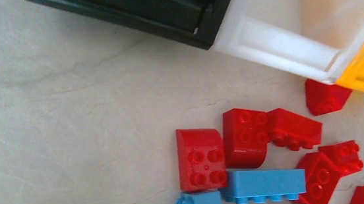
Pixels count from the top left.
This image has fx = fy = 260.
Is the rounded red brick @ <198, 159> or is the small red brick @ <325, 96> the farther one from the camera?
It would be the small red brick.
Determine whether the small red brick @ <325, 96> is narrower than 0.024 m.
no
